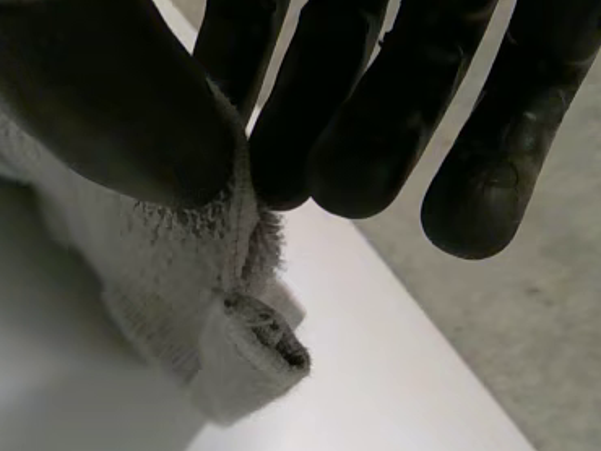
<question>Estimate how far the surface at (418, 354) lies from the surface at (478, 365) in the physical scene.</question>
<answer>The 3D distance between the surface at (478, 365) and the surface at (418, 354) comes to 106 millimetres.</answer>
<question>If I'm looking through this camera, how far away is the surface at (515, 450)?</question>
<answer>The camera depth at the surface at (515, 450) is 648 millimetres.</answer>
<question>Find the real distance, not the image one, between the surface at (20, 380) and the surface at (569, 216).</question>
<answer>distance from the surface at (20, 380) to the surface at (569, 216) is roughly 551 millimetres</answer>
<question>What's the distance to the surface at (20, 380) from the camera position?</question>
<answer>The surface at (20, 380) has a depth from the camera of 262 millimetres.</answer>
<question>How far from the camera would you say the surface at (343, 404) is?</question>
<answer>Relative to the camera, the surface at (343, 404) sits at a depth of 460 millimetres.</answer>
